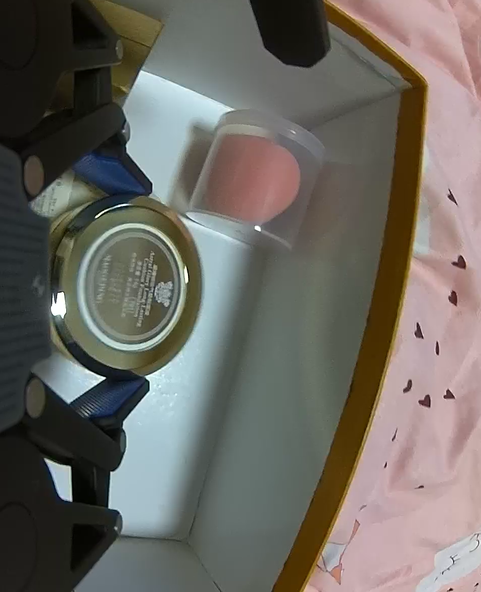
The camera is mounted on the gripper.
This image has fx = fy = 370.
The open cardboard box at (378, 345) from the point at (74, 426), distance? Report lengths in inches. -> 4.6 inches
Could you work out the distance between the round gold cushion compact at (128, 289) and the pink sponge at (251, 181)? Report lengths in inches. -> 3.7 inches
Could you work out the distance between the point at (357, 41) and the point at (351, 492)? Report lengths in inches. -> 11.0 inches
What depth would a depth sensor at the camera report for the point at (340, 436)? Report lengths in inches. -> 5.8 inches
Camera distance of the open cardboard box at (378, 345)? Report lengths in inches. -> 5.7 inches
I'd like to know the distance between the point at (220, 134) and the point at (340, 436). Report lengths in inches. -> 6.4 inches
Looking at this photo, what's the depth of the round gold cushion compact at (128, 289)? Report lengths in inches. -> 5.0 inches
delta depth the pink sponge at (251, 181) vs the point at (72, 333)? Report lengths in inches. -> 2.9 inches
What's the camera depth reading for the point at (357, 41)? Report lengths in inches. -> 5.2 inches
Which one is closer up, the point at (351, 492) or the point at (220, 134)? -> the point at (220, 134)
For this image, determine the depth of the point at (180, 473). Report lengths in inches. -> 8.7 inches
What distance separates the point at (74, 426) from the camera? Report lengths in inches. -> 2.7 inches
